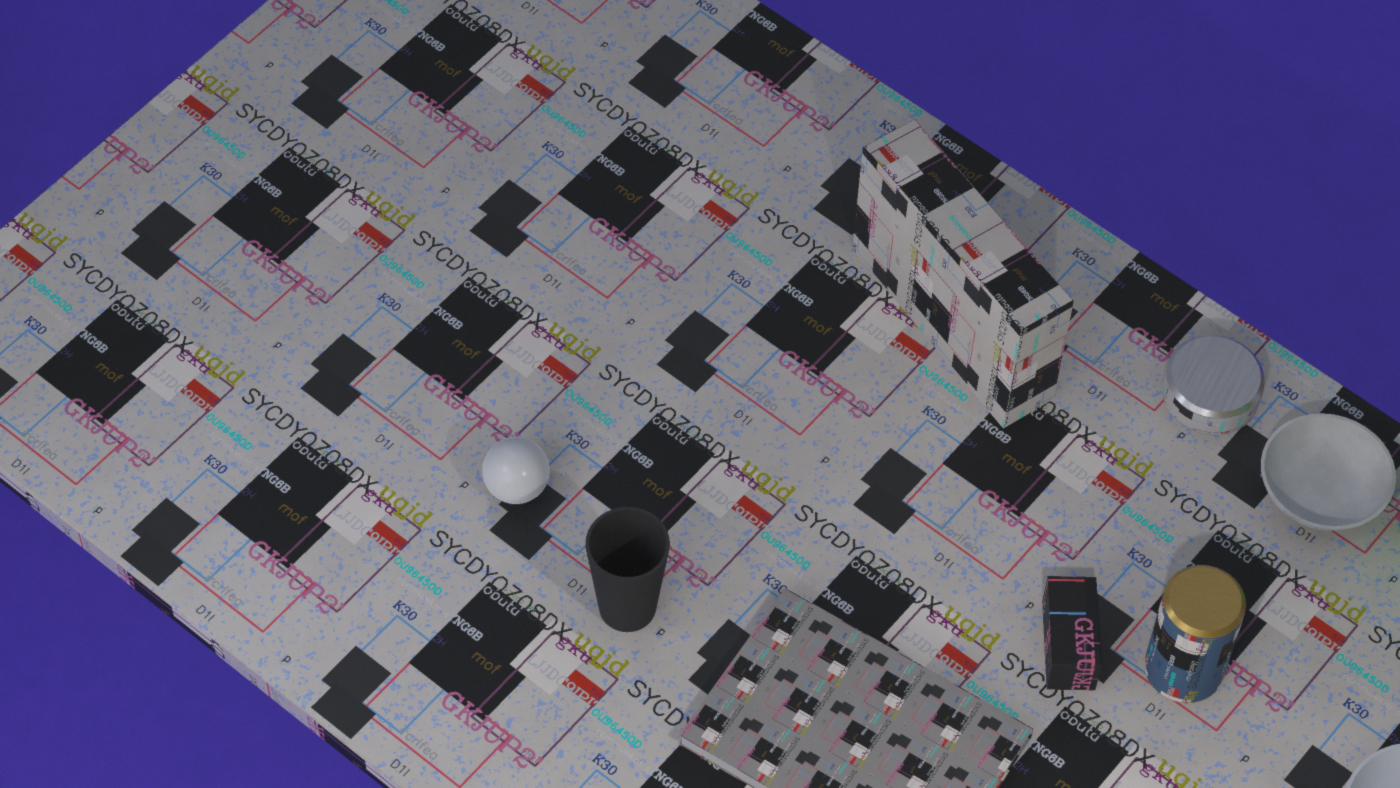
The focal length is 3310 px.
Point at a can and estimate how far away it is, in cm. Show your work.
Pixel: (1194, 633)
Opposite edges: (1155, 623), (1233, 645)
Apparent size = √((1233 − 1155)² + (645 − 623)²) = 81 px
Actual size ≈ 6.4 cm
Depth = focal length × actual size ÷ apparent size = 3310 × 6.4 ÷ 81 = 261.5 cm
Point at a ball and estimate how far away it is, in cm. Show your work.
Pixel: (515, 470)
Opposite edges: (482, 470), (549, 470)
Apparent size = 549 − 482 = 67 px
Actual size ≈ 5.6 cm
Depth = focal length × actual size ÷ apparent size = 3310 × 5.6 ÷ 67 = 276.7 cm
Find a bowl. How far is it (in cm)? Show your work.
Pixel: (1328, 472)
Opposite edges: (1328, 414), (1328, 530)
Apparent size = 530 − 414 = 116 px
Actual size ≈ 10.2 cm
Depth = focal length × actual size ÷ apparent size = 3310 × 10.2 ÷ 116 = 291.1 cm
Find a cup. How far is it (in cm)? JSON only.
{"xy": [627, 565], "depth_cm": 274.9}
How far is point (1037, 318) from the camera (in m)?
2.737
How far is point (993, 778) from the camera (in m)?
2.664
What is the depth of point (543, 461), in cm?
278.4
